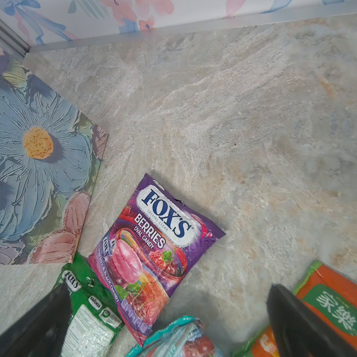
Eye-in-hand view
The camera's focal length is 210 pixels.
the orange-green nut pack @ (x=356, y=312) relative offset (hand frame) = 16.7 centimetres right; 9.6 centimetres down; 5.2 centimetres forward
